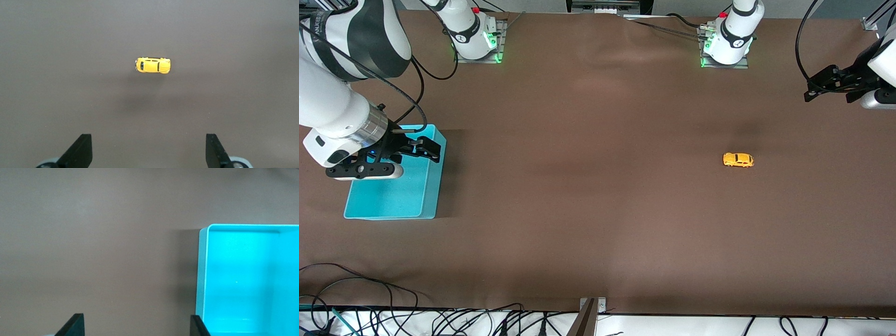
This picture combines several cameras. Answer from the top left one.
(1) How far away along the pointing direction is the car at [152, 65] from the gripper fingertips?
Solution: 42.4 cm
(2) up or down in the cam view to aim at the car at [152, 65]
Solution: Up
